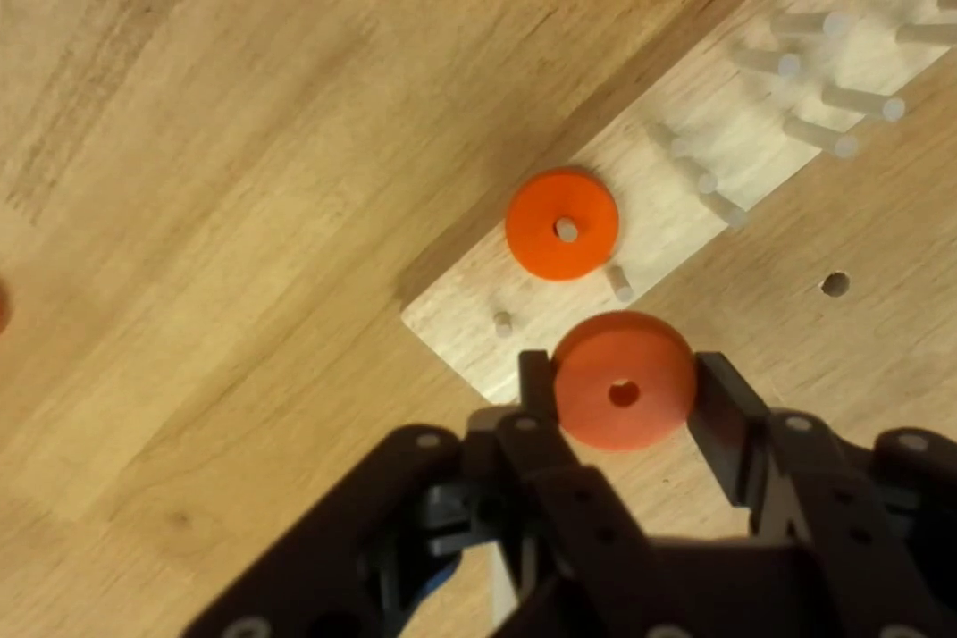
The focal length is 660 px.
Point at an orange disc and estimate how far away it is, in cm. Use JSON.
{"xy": [624, 356], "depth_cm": 15.6}
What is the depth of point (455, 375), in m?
0.257
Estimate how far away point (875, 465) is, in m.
0.119
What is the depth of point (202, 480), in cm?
27.5
